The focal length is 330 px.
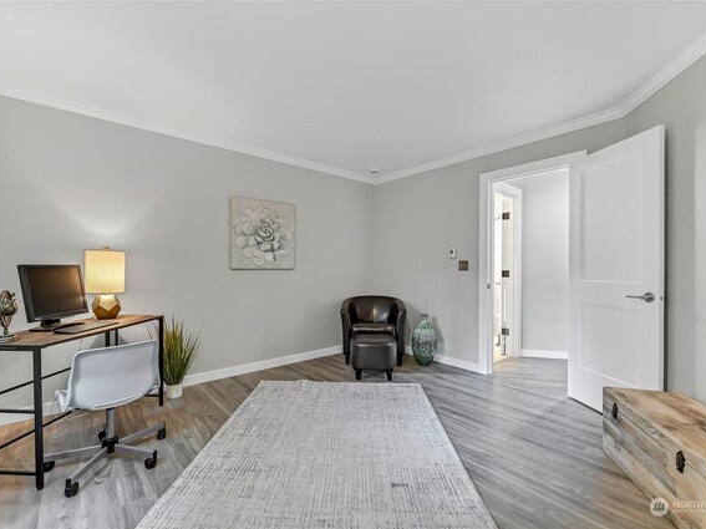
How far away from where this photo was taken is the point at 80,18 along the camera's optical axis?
5.61 feet

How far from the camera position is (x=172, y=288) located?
3111mm

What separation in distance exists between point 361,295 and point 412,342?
1.01 metres

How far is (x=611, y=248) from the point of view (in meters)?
2.69

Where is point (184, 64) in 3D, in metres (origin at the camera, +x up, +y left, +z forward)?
(1.29, 1.08, 2.12)

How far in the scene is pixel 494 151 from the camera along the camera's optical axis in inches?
142

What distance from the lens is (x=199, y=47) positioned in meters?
1.96

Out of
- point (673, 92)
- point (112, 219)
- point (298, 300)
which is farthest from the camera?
point (298, 300)

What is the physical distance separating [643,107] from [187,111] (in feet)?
11.7

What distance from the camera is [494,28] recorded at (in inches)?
72.0

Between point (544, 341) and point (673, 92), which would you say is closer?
point (673, 92)

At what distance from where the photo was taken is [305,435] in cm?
227

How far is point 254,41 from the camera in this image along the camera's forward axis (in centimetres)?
191

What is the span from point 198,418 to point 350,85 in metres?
2.73

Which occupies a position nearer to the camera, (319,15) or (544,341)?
(319,15)

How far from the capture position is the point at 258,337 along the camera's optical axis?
3725 mm

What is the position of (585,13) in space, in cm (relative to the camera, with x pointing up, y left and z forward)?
(129, -119, 175)

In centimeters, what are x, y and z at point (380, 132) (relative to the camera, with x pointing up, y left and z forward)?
(127, -26, 323)

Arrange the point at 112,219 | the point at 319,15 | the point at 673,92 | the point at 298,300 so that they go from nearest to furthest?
the point at 319,15 < the point at 673,92 < the point at 112,219 < the point at 298,300

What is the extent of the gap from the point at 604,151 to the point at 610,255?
0.84 m

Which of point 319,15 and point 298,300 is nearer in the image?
point 319,15

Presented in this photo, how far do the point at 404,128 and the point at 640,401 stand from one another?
8.73ft

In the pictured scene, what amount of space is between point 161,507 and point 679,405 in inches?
111
